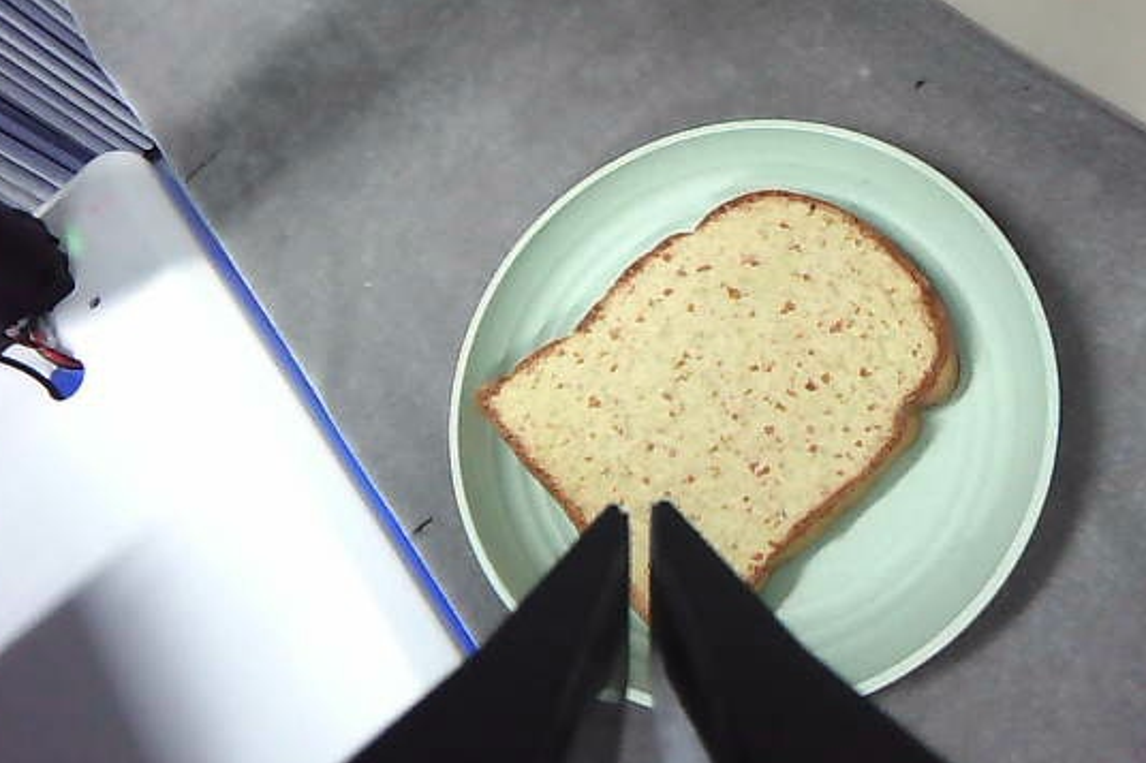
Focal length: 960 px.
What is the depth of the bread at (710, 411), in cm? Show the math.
True size ~ 14.0 cm
Edge pixels: (575, 523), (902, 255)
Size in pixels = sqrt((902 - 575)**2 + (523 - 255)**2) = 423 px
Distance from the camera = focal length * true size / size in pixels = 960 * 14.0 / 423 = 31.8 cm
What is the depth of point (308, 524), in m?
0.374
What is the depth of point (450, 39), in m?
0.447
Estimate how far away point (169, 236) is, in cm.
45.3
